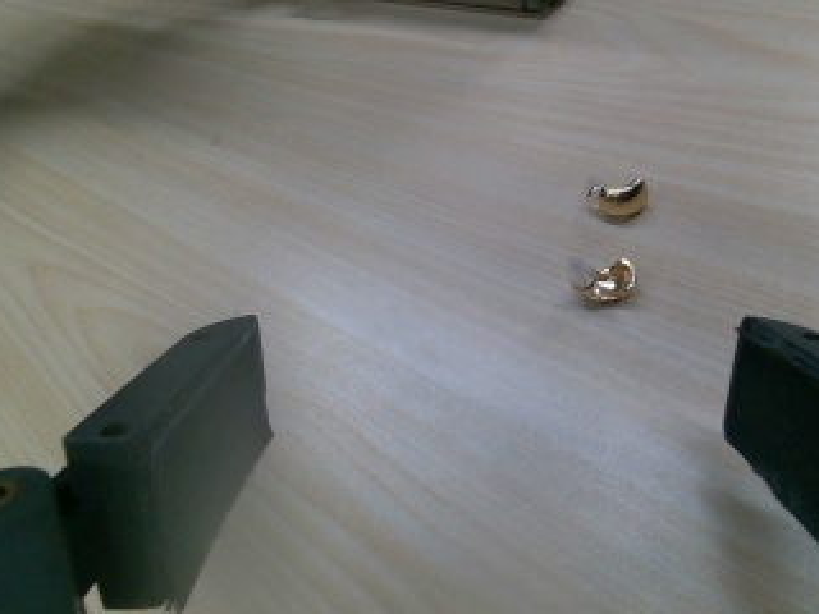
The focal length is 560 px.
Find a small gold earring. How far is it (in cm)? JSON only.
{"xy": [605, 287], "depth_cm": 13.5}
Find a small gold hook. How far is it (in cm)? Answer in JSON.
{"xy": [615, 200], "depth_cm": 14.6}
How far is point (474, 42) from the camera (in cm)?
21.1
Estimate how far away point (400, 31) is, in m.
0.227
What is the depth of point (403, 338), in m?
0.146
